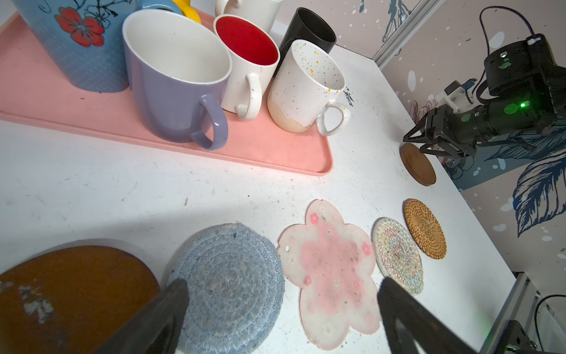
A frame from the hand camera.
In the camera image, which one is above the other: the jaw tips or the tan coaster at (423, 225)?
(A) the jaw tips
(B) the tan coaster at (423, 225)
B
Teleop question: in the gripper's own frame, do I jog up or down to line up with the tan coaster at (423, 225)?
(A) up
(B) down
B
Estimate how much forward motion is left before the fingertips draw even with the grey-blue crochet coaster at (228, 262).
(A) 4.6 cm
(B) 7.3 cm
B
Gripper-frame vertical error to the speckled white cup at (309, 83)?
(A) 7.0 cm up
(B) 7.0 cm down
A
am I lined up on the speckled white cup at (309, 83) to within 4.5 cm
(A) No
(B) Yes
A
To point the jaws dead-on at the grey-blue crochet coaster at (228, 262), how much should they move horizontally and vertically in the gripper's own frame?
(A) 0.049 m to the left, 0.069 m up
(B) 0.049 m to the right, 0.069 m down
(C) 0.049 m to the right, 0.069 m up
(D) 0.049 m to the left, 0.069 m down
D
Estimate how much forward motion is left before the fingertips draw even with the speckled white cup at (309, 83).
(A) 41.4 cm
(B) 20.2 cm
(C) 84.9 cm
B
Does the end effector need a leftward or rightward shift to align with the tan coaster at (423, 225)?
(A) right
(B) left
A
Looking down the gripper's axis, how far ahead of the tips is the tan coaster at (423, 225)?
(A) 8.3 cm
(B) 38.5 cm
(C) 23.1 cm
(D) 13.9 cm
C
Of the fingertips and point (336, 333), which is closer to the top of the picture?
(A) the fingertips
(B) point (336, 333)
A
